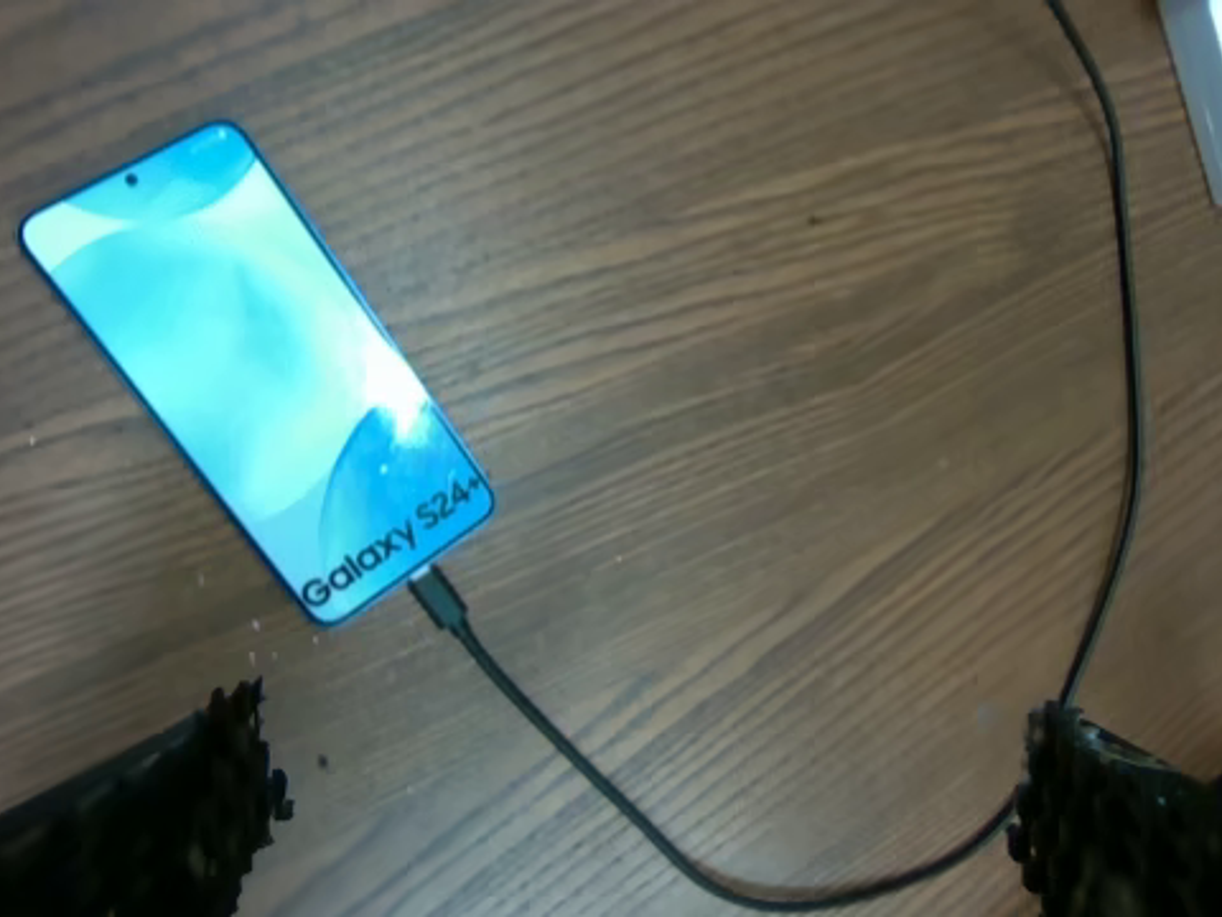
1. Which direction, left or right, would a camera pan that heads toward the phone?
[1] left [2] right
[1]
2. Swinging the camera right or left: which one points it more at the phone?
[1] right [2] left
[2]
